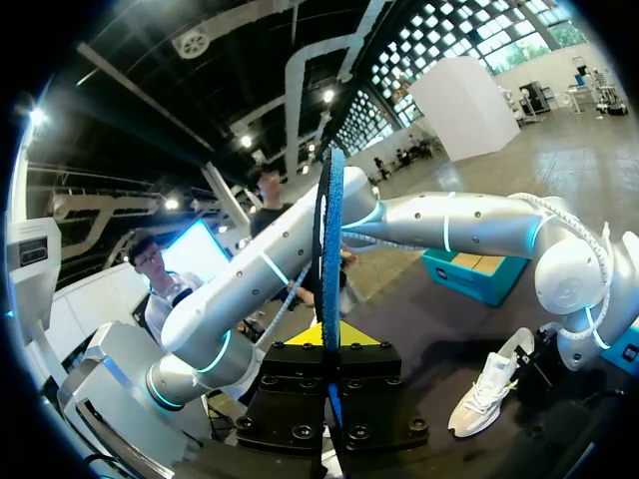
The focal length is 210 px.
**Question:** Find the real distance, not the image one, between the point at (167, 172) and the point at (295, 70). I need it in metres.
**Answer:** Around 4.515 m, point to point.

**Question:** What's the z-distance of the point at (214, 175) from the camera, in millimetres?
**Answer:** About 5687 mm from the camera.

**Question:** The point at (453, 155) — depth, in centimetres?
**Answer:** About 511.1 cm.

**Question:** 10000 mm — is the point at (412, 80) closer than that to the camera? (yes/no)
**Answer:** Yes.

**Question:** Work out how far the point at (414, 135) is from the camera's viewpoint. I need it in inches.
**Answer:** It's roughly 244.0 in from the lens.

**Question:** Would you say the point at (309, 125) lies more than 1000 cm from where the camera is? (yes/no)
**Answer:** No.

